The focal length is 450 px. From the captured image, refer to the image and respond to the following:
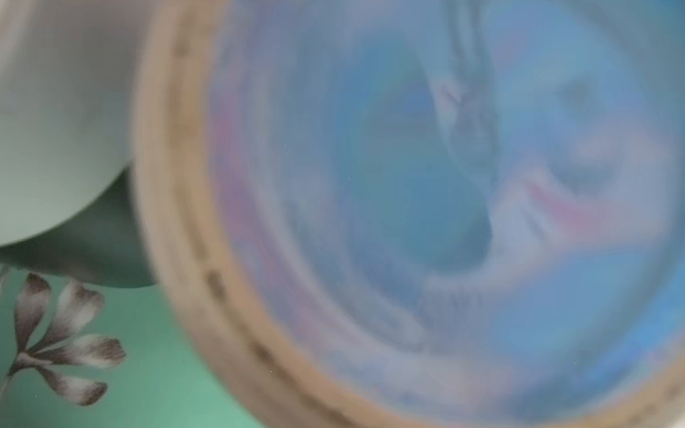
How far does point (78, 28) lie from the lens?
0.247 ft

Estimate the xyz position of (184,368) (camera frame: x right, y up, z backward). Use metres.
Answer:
(-0.054, -0.051, -0.160)

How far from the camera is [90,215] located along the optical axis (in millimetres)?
101

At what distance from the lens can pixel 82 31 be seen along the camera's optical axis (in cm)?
7.6

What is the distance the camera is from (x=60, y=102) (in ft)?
0.253

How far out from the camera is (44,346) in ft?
0.530

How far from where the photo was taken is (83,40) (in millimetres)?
76

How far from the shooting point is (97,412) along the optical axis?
15.8 centimetres

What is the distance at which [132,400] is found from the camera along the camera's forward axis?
0.159m

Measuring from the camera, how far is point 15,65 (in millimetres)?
69
